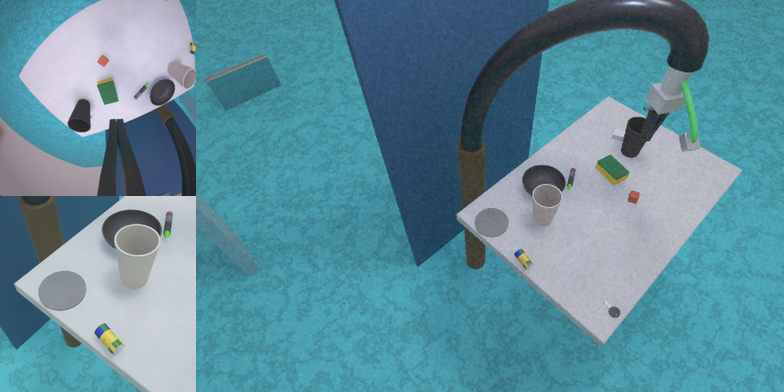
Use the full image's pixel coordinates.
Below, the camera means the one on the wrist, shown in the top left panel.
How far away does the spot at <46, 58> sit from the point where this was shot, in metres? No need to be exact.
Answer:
The depth of the spot at <46, 58> is 0.26 m.
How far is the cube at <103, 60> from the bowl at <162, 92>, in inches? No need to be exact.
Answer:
The Euclidean distance from the cube at <103, 60> to the bowl at <162, 92> measures 11 in.
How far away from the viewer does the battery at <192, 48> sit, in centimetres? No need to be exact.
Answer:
Looking through the camera, the battery at <192, 48> is about 17 cm away.
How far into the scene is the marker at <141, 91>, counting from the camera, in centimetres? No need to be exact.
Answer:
Seen from the camera, the marker at <141, 91> lies at a depth of 31 cm.
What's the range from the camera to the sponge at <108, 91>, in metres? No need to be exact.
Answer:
The camera sees the sponge at <108, 91> at a depth of 0.30 m.
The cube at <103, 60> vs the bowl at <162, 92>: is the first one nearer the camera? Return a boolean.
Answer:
True
